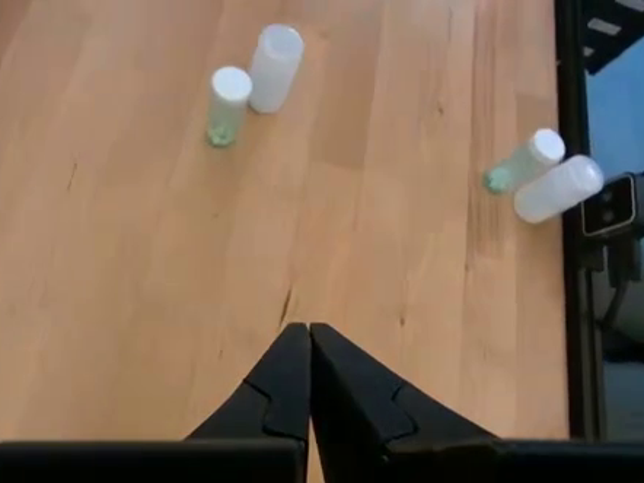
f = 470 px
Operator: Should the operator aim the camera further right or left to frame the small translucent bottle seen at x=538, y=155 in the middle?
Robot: right
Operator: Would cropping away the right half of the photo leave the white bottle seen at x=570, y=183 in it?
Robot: no
